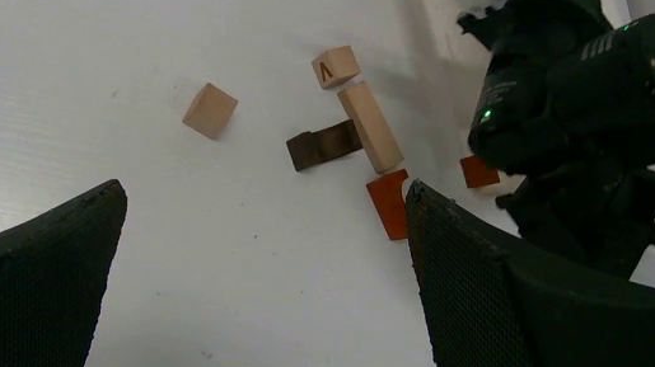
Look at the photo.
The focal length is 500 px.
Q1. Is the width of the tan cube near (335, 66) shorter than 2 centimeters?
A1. Nope

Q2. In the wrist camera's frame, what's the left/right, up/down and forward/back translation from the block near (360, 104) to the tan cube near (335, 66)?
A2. Left: 2.7 centimeters, up: 3.5 centimeters and back: 2.1 centimeters

